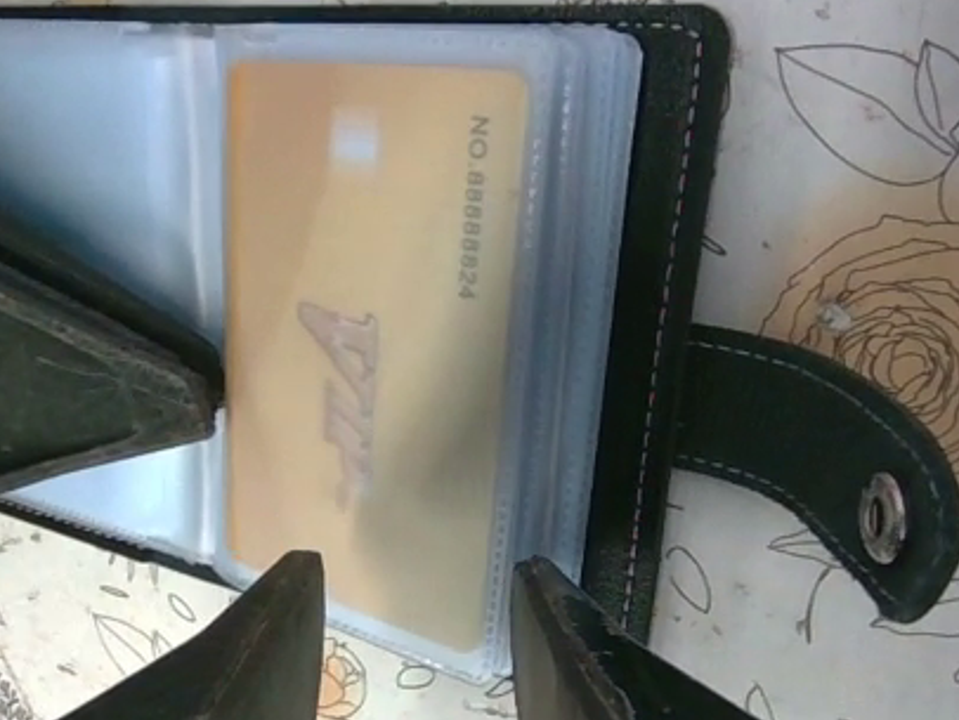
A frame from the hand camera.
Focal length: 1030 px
Please tell me how long the gold card is. Answer in m. Format: JSON
Answer: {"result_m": 0.085}
